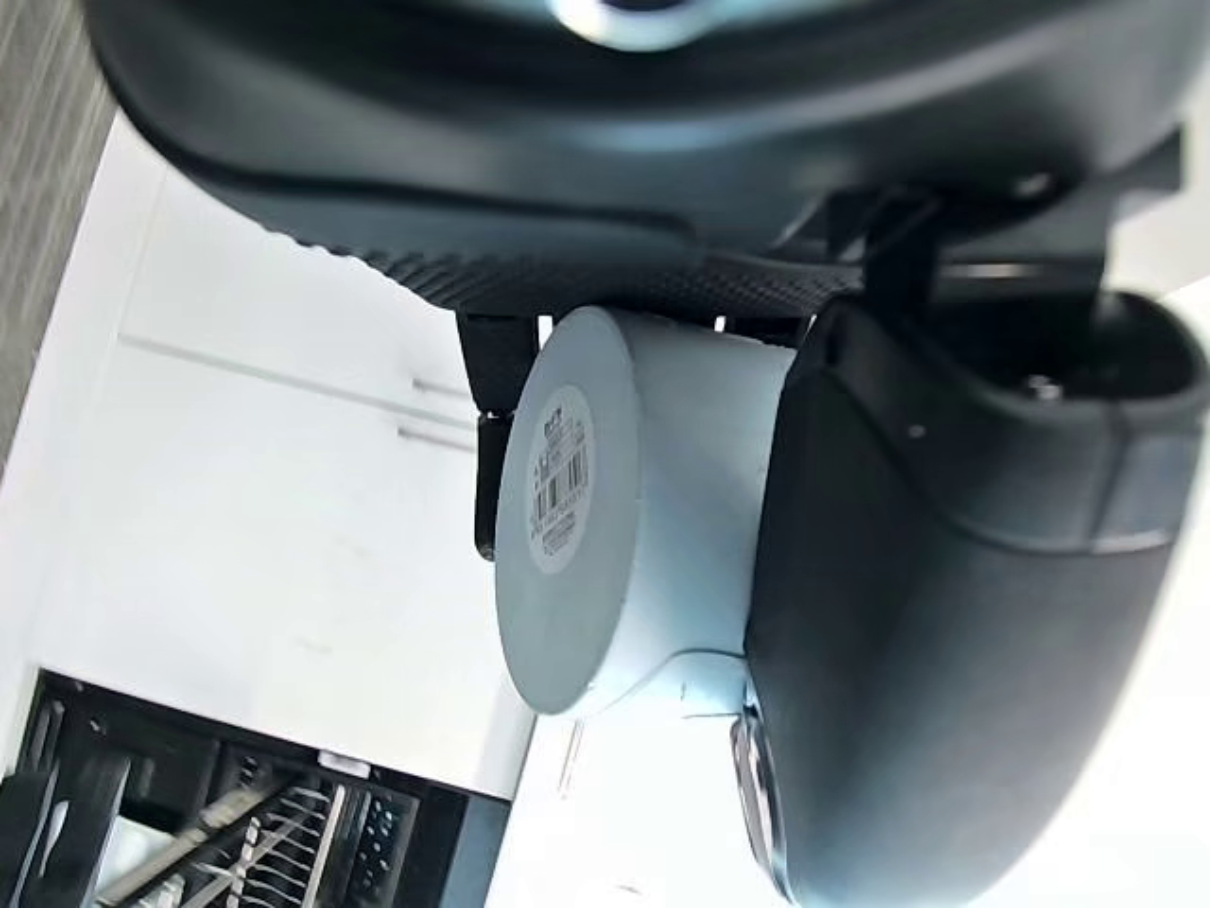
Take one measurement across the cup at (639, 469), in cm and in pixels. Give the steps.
Real size ≈ 5.6 cm
Edge pixels: (603, 710), (662, 321)
Size in the image = √((662 - 603)² + (710 - 321)²) = 393 px
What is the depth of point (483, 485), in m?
0.137
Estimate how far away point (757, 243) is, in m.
0.055
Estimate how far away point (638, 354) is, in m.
0.077
